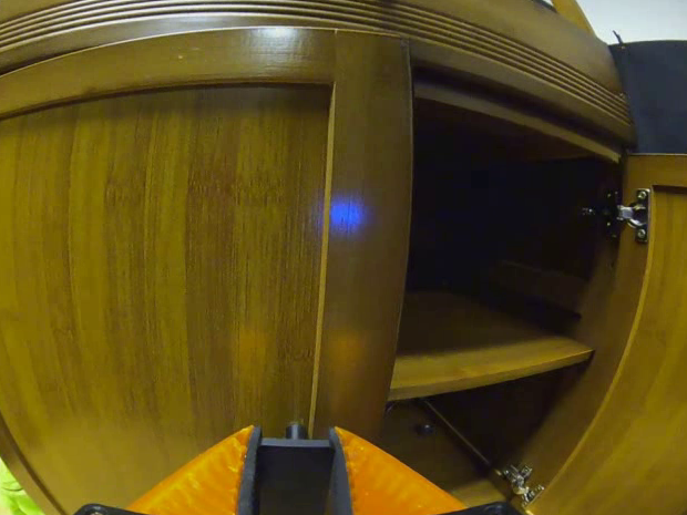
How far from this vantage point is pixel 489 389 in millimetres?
441

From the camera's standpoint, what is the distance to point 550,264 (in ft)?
1.147

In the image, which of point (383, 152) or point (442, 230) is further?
point (442, 230)

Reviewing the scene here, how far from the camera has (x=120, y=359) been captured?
0.137 metres

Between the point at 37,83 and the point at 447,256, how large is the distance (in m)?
0.549

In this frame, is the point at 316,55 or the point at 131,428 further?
the point at 131,428

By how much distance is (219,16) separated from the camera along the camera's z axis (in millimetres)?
135

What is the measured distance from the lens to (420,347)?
28.4cm

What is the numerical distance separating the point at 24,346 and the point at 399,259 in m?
0.198

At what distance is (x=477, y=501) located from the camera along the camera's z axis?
335mm

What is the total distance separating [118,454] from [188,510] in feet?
0.427

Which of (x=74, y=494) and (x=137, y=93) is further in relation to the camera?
(x=74, y=494)

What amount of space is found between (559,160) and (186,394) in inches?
16.09

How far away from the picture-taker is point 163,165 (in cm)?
12.8

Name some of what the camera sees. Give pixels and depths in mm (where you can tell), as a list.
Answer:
- shelf [482, 352]: 272 mm
- dark handle [295, 505]

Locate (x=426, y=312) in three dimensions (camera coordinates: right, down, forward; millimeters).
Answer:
(95, 70, 393)

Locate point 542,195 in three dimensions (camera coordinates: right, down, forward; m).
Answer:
(0.232, -0.082, 0.359)

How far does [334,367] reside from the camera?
14.8 centimetres
